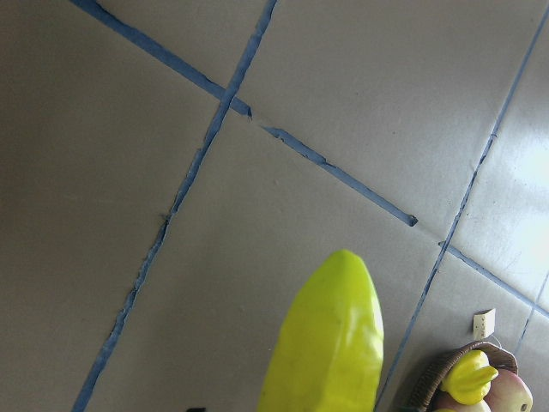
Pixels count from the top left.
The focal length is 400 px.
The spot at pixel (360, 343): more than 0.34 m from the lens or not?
no

